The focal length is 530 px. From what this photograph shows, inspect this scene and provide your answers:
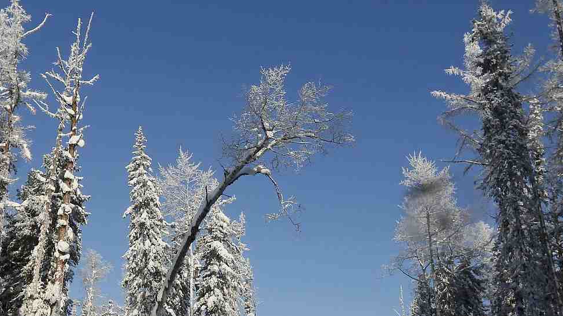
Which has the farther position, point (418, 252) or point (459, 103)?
point (418, 252)

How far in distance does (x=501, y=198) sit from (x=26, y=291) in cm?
2050

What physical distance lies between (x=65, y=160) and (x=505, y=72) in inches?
796

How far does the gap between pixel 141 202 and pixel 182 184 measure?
98.0 inches

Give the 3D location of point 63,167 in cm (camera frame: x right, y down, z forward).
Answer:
(-690, 31, 1588)

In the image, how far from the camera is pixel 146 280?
1064 inches

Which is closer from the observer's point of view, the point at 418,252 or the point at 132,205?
the point at 132,205

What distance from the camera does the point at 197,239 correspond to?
121ft

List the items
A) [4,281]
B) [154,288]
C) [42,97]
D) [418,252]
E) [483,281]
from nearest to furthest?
[42,97] < [4,281] < [154,288] < [418,252] < [483,281]

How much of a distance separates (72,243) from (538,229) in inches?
768

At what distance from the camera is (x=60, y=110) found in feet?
53.3

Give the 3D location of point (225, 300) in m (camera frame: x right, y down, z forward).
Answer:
(-4.02, 9.60, 36.28)

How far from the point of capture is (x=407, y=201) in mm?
37618

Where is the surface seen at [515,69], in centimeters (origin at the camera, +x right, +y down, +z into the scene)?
(1031, -412, 2646)

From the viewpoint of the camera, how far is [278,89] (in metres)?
8.93

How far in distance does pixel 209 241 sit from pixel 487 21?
68.7 ft

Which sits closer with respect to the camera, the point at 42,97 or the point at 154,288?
the point at 42,97

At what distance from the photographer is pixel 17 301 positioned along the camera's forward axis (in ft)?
75.8

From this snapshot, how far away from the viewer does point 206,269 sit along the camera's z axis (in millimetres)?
36220

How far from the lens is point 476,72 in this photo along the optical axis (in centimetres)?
2806

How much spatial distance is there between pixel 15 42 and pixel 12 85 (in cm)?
168

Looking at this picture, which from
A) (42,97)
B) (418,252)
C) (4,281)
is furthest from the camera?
(418,252)

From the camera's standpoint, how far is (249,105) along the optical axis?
9.01 meters
